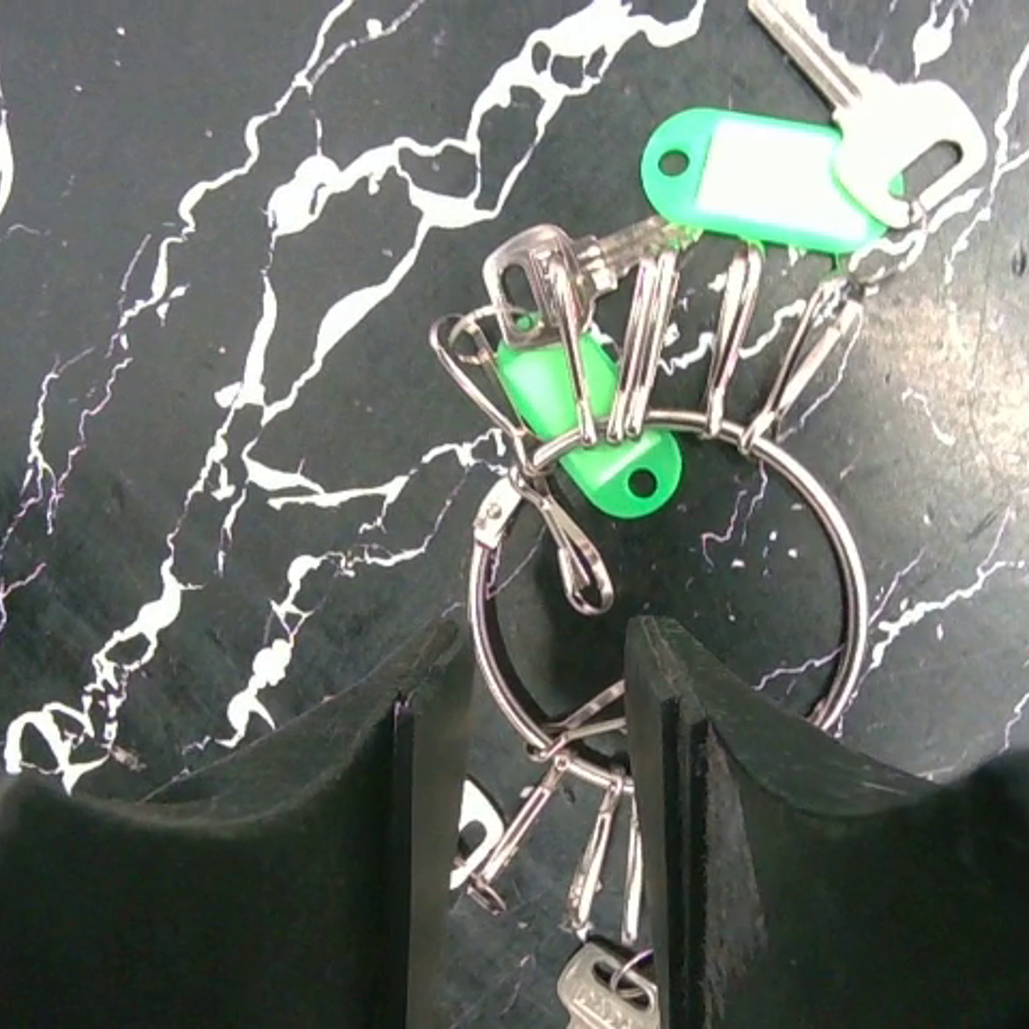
| the green tag located at (749,176) maximum length | 3.9 cm |
| the green tag located at (749,176) - width | 2.2 cm |
| the green tag located at (749,176) camera range | 15.9 cm |
